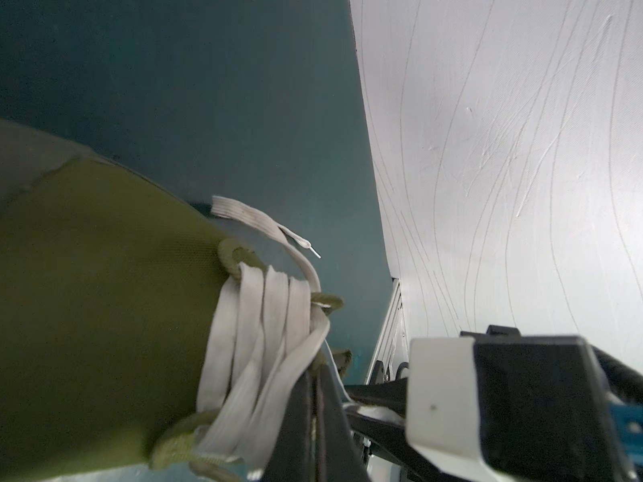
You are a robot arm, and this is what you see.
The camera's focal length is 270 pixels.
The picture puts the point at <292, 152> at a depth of 25 cm.
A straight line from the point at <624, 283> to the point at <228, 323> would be 65 cm long.
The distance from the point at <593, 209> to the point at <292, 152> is 49 cm.
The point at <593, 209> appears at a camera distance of 43 cm.
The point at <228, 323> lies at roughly 10 cm from the camera.
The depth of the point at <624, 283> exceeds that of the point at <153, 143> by 32 cm.
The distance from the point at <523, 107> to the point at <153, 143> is 50 cm.
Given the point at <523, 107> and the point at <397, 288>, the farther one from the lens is the point at <397, 288>.
